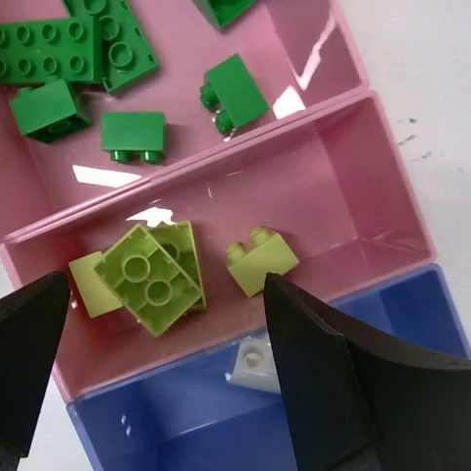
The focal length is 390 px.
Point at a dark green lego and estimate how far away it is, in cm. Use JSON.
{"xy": [34, 51], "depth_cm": 20.4}
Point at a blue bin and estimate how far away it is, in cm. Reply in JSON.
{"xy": [176, 417], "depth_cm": 23.5}
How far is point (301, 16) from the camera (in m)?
0.176
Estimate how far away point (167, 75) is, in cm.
21.9
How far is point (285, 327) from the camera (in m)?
0.120
